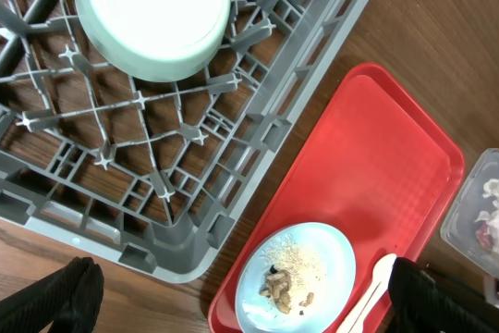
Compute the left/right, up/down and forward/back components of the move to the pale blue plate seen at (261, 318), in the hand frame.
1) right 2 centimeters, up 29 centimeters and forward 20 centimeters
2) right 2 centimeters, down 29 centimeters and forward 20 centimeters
2
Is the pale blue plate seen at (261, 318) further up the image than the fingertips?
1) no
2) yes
1
